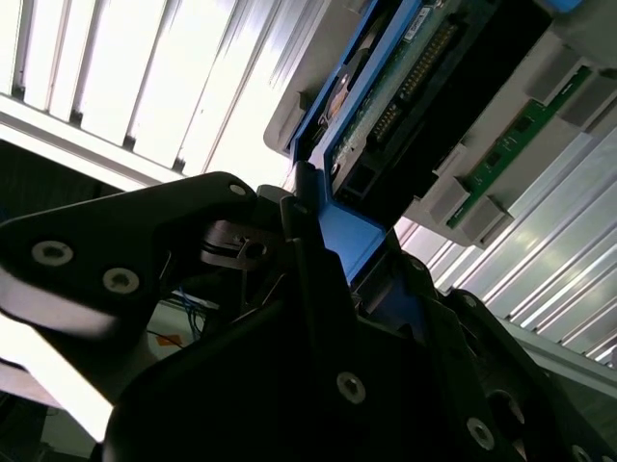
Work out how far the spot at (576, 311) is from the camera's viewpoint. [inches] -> 15.4
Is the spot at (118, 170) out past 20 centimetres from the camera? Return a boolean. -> true
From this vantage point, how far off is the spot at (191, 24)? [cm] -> 24.9
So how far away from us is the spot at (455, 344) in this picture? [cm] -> 8.7
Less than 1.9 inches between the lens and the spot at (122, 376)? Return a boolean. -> false
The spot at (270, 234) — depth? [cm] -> 11.1
